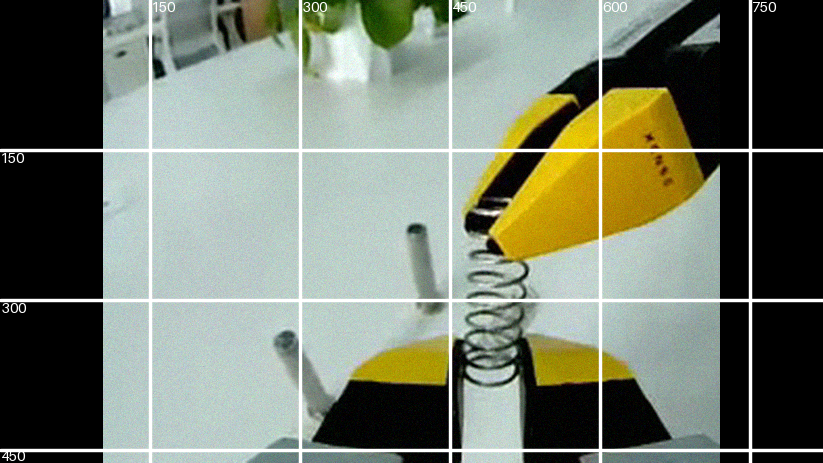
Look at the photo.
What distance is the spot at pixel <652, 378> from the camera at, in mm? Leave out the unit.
194
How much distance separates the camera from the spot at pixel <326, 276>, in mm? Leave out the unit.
300
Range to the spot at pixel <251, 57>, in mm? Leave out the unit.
945
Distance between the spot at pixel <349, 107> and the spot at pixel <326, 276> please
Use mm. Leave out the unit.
333
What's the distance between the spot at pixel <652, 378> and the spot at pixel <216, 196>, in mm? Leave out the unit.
393
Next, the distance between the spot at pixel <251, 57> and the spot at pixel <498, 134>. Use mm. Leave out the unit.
754
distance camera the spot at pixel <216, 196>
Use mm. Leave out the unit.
408
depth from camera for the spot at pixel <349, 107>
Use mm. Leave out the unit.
570
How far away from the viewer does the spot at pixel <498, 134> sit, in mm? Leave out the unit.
444
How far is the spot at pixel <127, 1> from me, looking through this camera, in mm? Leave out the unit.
3654
